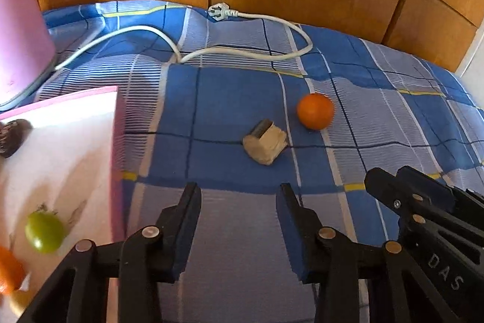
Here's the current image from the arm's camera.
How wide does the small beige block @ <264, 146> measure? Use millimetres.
Approximately 31 mm
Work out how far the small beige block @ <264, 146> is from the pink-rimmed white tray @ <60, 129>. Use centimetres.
Approximately 20.7 cm
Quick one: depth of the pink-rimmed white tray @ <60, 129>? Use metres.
Approximately 0.187 m
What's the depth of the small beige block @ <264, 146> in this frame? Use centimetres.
Approximately 18.7 cm
